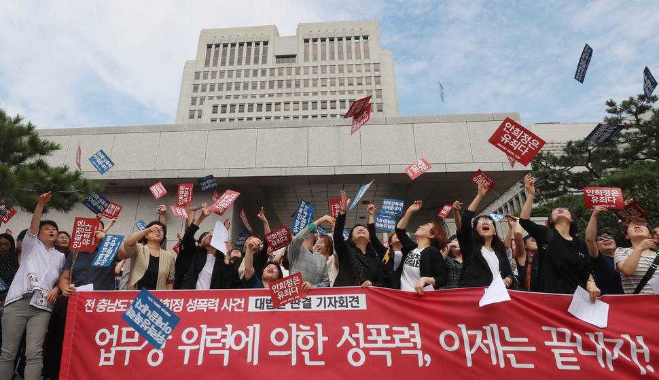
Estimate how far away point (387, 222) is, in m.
6.301
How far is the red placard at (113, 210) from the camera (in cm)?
683.2
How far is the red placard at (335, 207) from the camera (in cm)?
607.4
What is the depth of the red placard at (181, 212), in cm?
702.0
